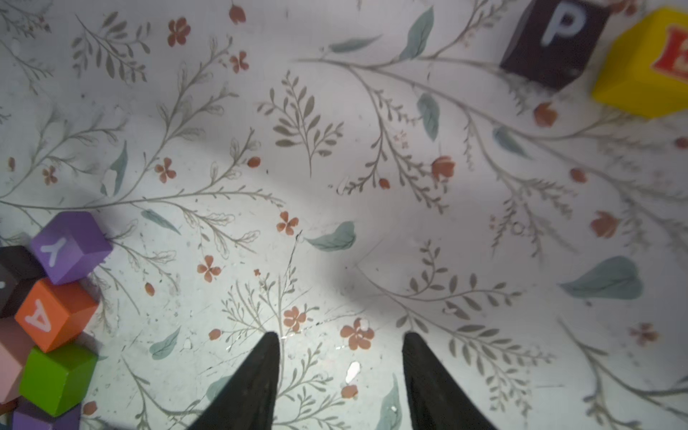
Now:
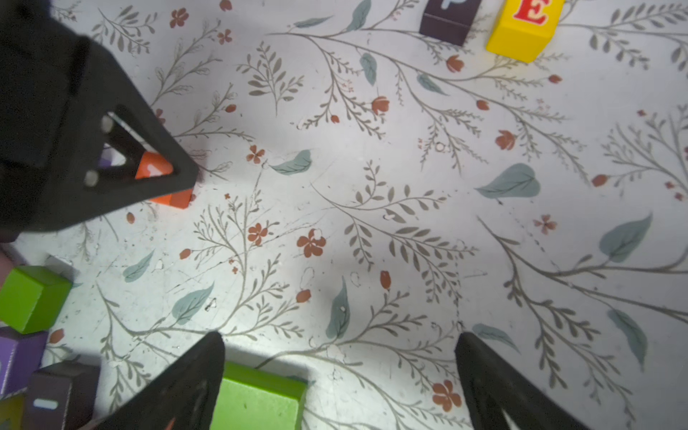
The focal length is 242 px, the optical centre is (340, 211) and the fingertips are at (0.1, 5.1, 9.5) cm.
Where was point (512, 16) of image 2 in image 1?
[650, 65]
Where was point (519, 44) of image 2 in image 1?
[647, 98]
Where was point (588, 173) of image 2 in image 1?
out of view
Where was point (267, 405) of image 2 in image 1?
out of view
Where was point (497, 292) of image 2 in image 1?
[574, 407]
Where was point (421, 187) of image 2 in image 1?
[491, 278]
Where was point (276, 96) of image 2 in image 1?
[309, 148]
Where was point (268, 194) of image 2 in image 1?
[305, 273]
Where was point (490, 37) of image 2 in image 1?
[600, 78]
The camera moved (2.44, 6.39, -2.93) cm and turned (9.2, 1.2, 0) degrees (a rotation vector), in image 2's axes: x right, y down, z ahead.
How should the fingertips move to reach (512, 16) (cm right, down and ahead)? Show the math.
In image 1: (650, 65)
Lens distortion: small
Without the rotation = (650, 65) rotated by (-9.2, -1.2, 0) degrees = (614, 116)
Parallax in x = 614 − 512 = 102 px
Pixels from centre = 614 − 340 = 274 px
Depth = (focal length × move right − pixels from centre × move ahead) / parallax = (242 × 2.44 − 274 × (-2.93)) / 102 = (590.48 − (-802.82)) / 102 = 1393.3 / 102 = 13.7 cm
Right of the camera ≈ 9.8 cm
Down from the camera ≈ -10.4 cm
Offset = (right, down, depth) − fingertips = (9.8, -10.4, 13.7) − (0.1, 5.1, 9.5) = (9.7, -15.5, 4.2) cm
Between the fingers? no
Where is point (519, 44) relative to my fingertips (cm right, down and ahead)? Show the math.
In image 1: (647, 98)
Lens distortion: small
Without the rotation = (647, 98) rotated by (-9.2, -1.2, 0) degrees = (617, 145)
Parallax in y = 145 − 44 = 101 px
Pixels from centre = 145 − 211 = -66 px
Depth = (focal length × move down − pixels from centre × move ahead) / parallax = (242 × 6.39 − (-66) × (-2.93)) / 101 = (1546.38 − 193.38) / 101 = 1353 / 101 = 13.4 cm
Right of the camera ≈ 9.9 cm
Down from the camera ≈ -8.7 cm
Offset = (right, down, depth) − fingertips = (9.9, -8.7, 13.4) − (0.1, 5.1, 9.5) = (9.8, -13.8, 3.9) cm
Between the fingers? no
